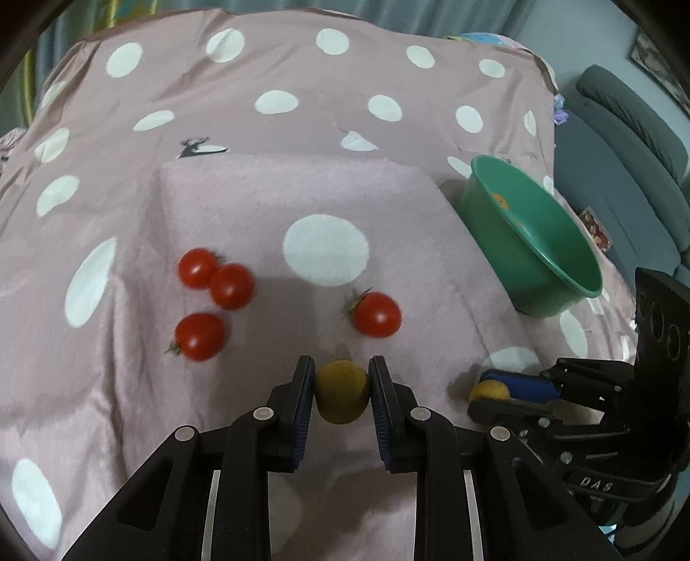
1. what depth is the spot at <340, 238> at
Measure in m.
It's 0.213m away.
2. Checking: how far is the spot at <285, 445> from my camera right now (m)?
That's 0.071m.
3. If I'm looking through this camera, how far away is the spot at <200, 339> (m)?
It's about 0.126m away.
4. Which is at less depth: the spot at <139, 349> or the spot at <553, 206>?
It's the spot at <139, 349>.
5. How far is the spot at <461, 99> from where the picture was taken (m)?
It's 0.421m away.
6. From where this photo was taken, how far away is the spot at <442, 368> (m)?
I'd say 0.172m.
